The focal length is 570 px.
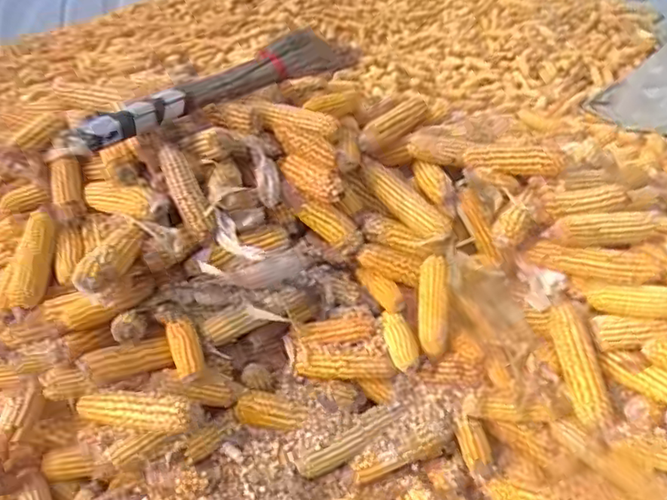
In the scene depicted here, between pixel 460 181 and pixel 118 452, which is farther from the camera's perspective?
pixel 460 181

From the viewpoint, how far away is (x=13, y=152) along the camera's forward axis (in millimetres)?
929

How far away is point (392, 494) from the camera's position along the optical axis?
90.4cm

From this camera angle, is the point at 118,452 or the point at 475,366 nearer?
the point at 118,452

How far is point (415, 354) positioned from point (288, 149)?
392mm

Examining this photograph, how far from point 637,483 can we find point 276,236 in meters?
0.649

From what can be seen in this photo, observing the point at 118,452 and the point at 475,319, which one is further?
the point at 475,319

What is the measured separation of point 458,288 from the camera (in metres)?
0.927

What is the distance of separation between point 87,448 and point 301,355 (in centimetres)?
33.8

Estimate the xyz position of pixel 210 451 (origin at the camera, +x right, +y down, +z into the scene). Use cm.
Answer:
(-18.6, 30.5, 86.9)

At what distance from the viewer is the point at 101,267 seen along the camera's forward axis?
725mm

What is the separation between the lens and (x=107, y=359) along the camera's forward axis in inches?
33.22

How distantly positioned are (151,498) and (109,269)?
13.30 inches

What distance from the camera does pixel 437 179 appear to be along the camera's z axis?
103.5cm

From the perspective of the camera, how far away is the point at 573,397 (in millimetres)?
842

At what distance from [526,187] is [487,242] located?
0.363 feet

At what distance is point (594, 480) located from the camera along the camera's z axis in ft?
2.813

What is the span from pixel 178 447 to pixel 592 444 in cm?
61.4

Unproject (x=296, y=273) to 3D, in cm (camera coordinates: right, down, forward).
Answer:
(-5.8, 3.7, 90.3)

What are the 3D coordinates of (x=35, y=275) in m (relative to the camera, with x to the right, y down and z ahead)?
(-0.475, 0.040, 0.915)

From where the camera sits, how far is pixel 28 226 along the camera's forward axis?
3.096ft
